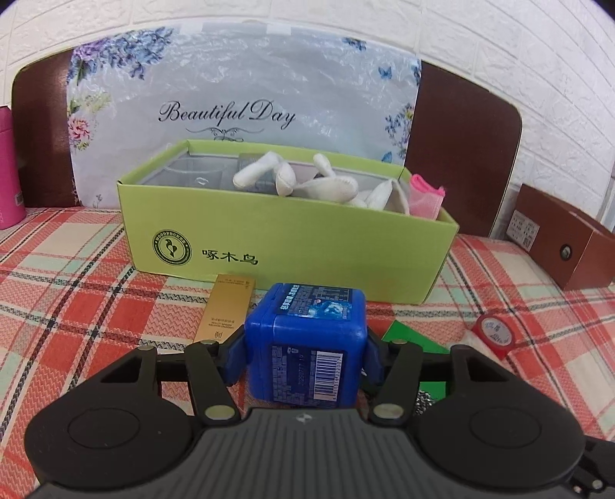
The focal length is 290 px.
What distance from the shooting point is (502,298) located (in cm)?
28.0

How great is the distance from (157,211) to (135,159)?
19.4 centimetres

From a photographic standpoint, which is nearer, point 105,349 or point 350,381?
point 350,381

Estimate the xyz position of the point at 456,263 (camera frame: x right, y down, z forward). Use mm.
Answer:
(195, 5, 327)

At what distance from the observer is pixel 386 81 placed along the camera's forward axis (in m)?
0.298

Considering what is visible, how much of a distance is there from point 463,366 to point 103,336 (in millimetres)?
225

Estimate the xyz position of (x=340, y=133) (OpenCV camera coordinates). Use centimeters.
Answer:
(4.6, -15.9, 33.3)

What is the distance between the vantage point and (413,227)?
0.669 ft

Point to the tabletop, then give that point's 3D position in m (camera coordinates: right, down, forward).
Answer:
(77,292), at (-0.205, 0.030, 0.198)

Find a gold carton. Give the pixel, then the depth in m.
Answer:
(227, 307), 0.201 m

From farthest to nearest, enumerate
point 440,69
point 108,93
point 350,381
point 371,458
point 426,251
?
point 440,69
point 108,93
point 426,251
point 350,381
point 371,458

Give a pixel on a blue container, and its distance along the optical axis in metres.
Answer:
[308, 349], 0.116 metres

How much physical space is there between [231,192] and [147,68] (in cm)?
24.9

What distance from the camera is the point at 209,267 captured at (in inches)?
9.11

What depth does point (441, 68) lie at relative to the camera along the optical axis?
29.1cm

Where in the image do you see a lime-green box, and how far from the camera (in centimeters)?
(292, 246), 21.6 centimeters

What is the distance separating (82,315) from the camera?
18.2 cm

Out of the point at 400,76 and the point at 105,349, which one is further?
the point at 400,76

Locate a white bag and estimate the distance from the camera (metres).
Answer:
(238, 104), 0.302 metres

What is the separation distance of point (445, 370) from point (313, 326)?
0.056 m

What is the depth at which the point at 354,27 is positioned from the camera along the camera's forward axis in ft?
0.899

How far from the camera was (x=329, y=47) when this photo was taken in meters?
0.271
